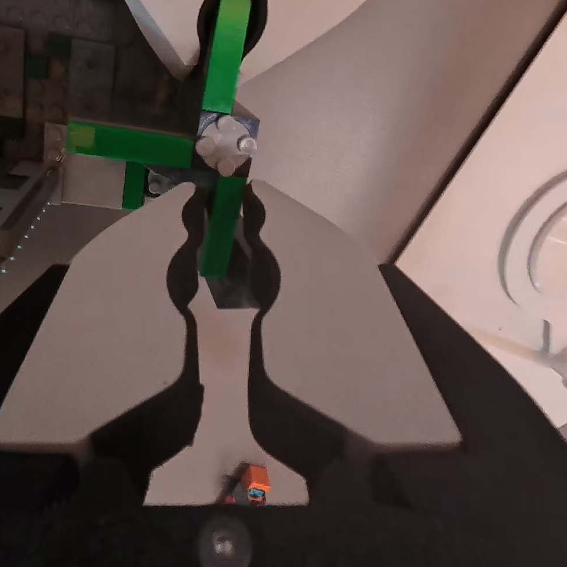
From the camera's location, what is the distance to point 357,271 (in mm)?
97

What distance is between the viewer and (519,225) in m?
0.237

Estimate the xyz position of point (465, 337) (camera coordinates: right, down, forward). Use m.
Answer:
(0.030, 0.008, 0.086)

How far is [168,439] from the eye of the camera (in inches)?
2.94

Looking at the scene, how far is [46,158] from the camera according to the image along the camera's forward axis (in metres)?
0.172

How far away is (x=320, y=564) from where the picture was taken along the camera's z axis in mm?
54

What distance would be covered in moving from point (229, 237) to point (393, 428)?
7.7 cm

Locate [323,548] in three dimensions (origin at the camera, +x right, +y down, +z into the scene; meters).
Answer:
(0.004, 0.027, 0.055)

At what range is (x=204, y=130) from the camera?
0.116 m

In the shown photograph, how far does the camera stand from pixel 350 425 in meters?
0.070

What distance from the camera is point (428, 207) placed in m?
0.231

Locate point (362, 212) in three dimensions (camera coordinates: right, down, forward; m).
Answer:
(0.036, -0.035, 0.224)

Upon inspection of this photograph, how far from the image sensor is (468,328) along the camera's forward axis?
0.885 ft

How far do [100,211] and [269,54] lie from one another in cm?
11.3
